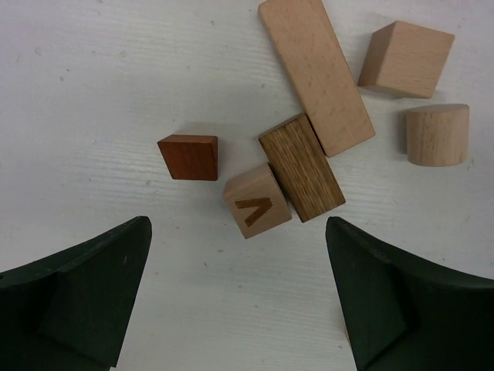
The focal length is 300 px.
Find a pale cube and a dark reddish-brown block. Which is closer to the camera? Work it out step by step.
Pale cube: pixel (404, 59), depth ≈ 14.3 cm
Dark reddish-brown block: pixel (188, 157), depth ≈ 17.4 cm
Depths: 14.3 < 17.4
Closer: pale cube
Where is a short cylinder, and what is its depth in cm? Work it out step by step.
Position in the image: (436, 134)
Edge pixels: (435, 104), (435, 166)
Apparent size = 166 - 104 = 62 px
Real size ≈ 3.5 cm
Distance = focal length · real size / apparent size = 300 · 3.5 / 62 = 16.9 cm
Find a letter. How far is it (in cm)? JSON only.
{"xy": [257, 200], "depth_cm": 16.8}
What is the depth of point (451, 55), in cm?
16.9
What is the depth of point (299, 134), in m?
0.170
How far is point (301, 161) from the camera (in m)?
0.174
